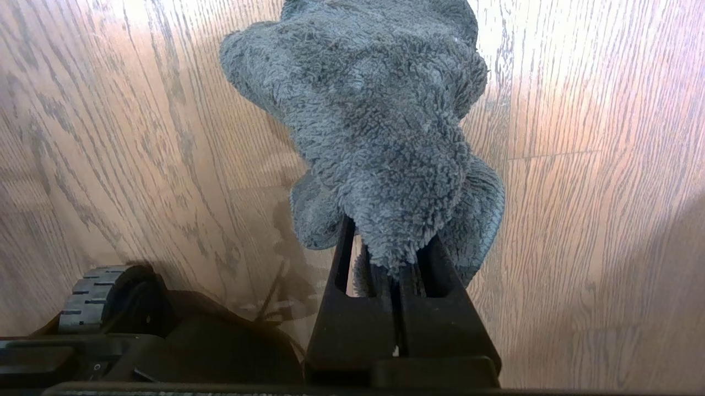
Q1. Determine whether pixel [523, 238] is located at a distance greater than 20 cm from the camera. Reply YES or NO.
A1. YES

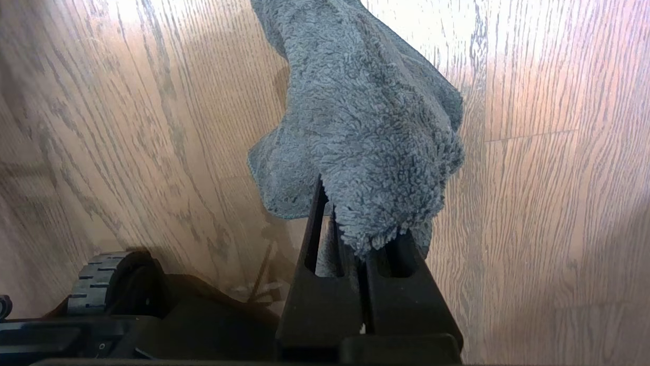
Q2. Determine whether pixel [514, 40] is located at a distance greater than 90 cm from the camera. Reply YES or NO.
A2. NO

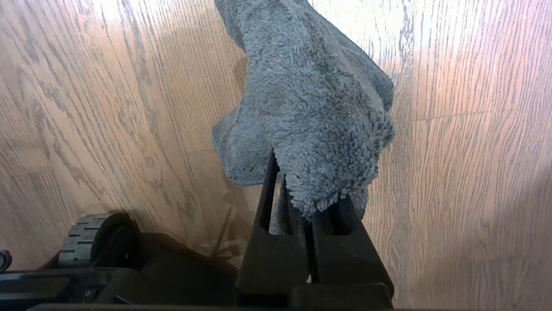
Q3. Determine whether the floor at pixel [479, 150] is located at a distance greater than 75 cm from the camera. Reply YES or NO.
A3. NO

